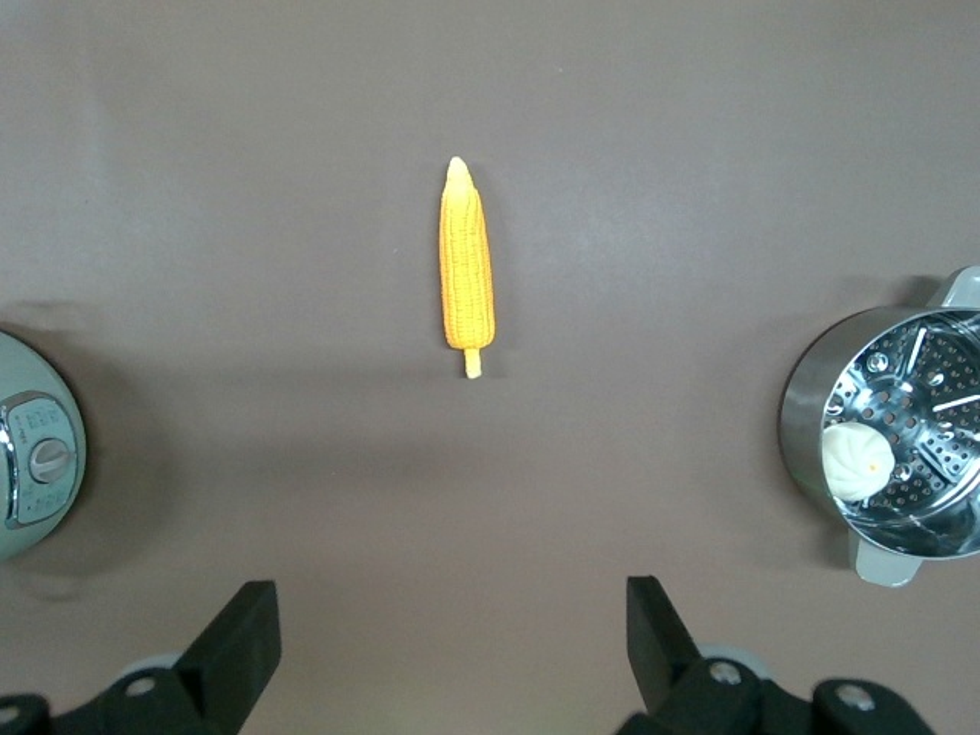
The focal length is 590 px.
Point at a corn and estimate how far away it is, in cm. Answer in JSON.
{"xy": [464, 251], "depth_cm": 55.0}
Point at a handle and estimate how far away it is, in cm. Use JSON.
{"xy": [882, 567], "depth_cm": 57.6}
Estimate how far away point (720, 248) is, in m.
0.584
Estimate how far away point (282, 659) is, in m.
0.654
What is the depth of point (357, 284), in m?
0.593
